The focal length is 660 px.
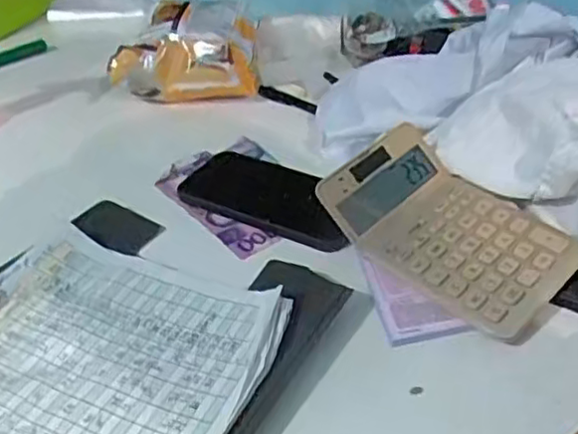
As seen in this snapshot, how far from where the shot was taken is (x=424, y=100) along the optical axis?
592 mm

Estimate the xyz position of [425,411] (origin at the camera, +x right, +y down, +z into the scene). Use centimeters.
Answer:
(8.1, 11.4, 38.8)

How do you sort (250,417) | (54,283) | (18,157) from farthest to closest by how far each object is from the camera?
(18,157), (54,283), (250,417)

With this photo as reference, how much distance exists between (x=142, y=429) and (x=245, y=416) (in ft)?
0.190

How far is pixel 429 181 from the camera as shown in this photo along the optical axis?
0.511 meters

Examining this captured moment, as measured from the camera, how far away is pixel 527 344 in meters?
0.422

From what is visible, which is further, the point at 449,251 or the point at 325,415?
the point at 449,251

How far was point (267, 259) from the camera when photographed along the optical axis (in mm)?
487

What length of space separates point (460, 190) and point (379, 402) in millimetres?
190

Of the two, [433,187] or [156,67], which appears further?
[156,67]

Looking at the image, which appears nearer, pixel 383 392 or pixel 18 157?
pixel 383 392

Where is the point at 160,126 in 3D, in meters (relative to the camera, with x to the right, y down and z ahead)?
(-0.129, -0.091, 0.666)

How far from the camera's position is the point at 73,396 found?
40.6 centimetres

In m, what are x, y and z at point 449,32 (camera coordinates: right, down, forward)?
(0.165, -0.190, 0.658)

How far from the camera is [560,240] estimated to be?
45.7cm

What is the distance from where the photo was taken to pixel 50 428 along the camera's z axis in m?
0.390

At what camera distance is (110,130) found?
0.670 m

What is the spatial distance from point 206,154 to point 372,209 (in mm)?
198

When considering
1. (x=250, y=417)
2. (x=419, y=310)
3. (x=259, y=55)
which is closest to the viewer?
(x=250, y=417)

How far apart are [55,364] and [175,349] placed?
75mm

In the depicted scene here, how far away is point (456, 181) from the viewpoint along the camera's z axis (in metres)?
0.515

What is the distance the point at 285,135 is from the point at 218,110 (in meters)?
0.085

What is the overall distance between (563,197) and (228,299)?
25.3 cm
